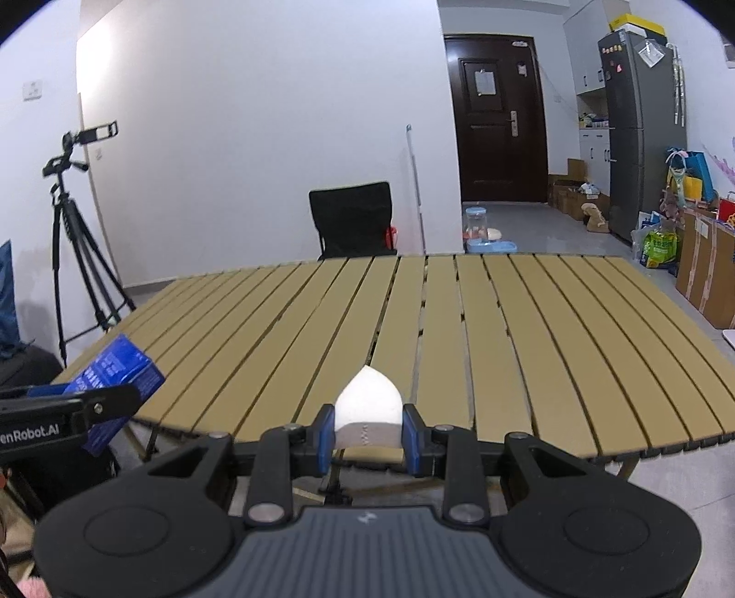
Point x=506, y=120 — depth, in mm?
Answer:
3201
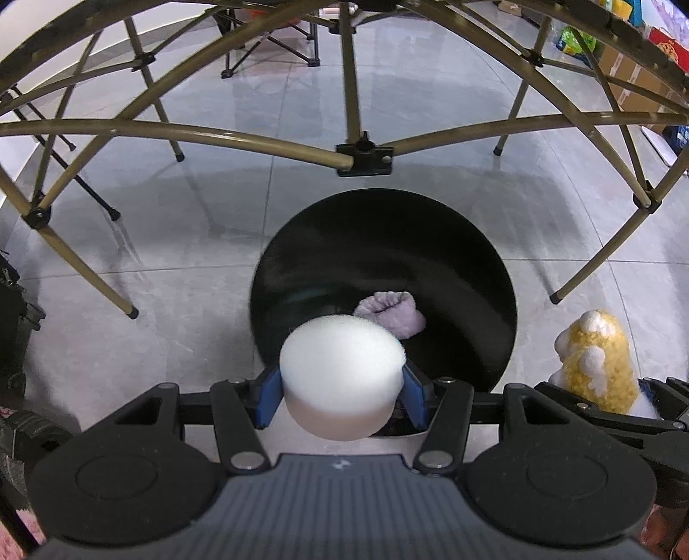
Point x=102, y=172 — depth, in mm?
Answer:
703
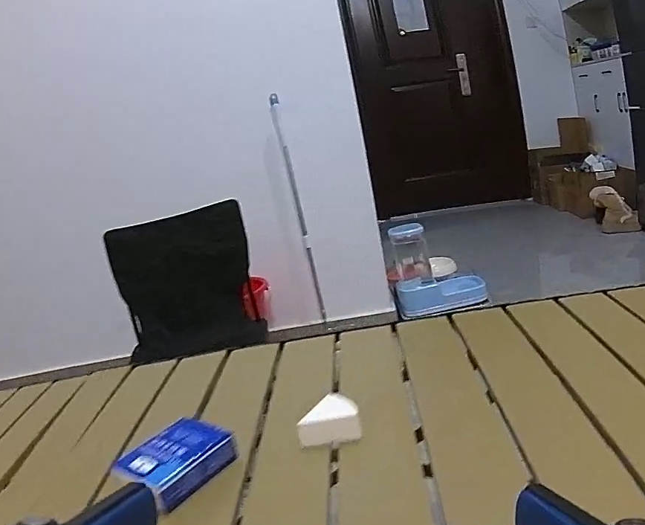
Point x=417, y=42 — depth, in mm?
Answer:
3785
